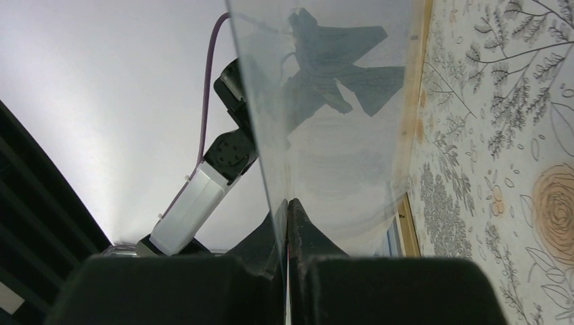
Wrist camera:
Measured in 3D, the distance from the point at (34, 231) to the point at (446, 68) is 233 cm.
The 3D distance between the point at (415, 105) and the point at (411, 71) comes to 4 cm.
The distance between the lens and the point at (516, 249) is 15 cm.
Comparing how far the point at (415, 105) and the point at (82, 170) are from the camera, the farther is the point at (82, 170).
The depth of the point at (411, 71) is 35 cm.
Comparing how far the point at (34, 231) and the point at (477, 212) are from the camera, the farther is the point at (34, 231).
